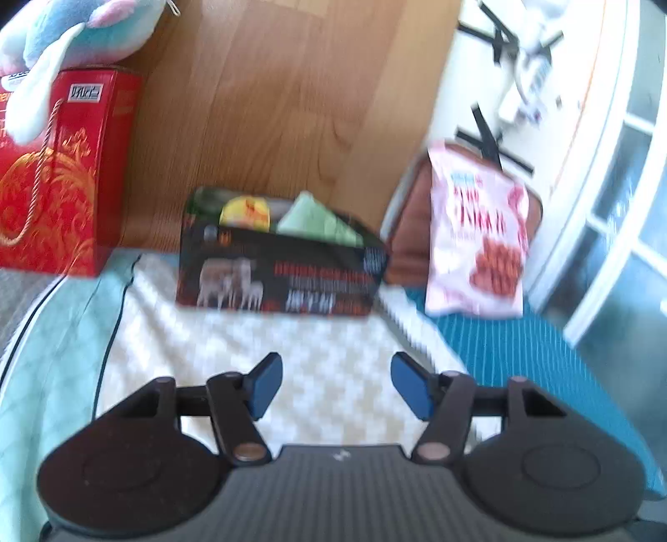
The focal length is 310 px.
Query: Estimate the camera's range to the point at [421, 130]. Tell me briefly.
Result: Roughly 37.1 centimeters from the viewpoint.
Query: Answer this for the image: the pink bag at pixel [477, 242] closer to the camera than the point at [267, 315]? Answer yes or no.
Result: No
Query: Could you estimate how far the point at [543, 214] is from the camera? Tell me briefly.
Result: Its depth is about 59.7 centimeters.
Query: The point at [483, 294] — depth? Tell me briefly.
Result: The camera is 39.8 centimeters from the point at [483, 294].
Query: From the camera's point of view, which is nearer: the point at [482, 267] or the point at [77, 232]? Tell me briefly.
Result: The point at [77, 232] is in front.
Query: Please report the distance between the lens and the point at [267, 58]. Tell me briefly.
Result: Looks like 27.4 centimeters.
Query: How far is the pink bag at pixel [477, 242] from the point at [483, 294]? Tell me briefly.
Result: 7.3 centimeters or so.
